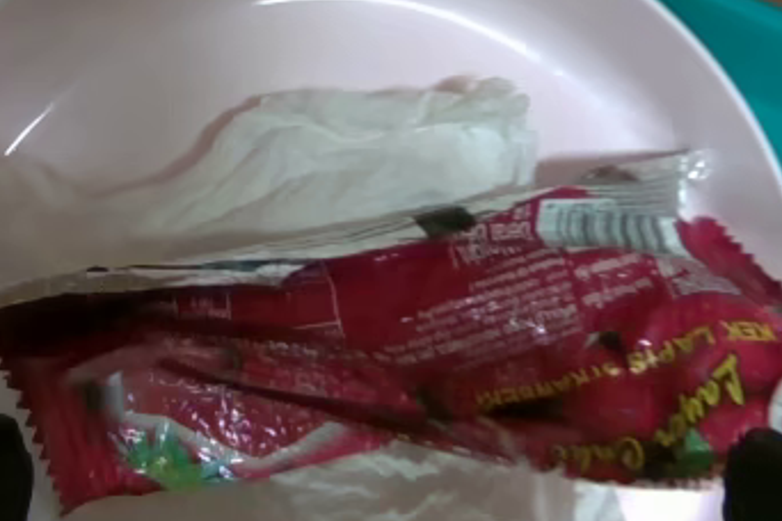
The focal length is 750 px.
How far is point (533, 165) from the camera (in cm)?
15.0
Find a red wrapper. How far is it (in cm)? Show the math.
Position in the image: (554, 330)
Edge pixels: (460, 208), (473, 455)
Size in pixels = sqrt((473 - 460)**2 + (455 - 208)**2) = 247 px
Actual size ~ 4.1 cm
Depth = focal length * actual size / size in pixels = 750 * 4.1 / 247 = 12.4 cm
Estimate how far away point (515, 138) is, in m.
0.147
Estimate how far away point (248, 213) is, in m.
0.136
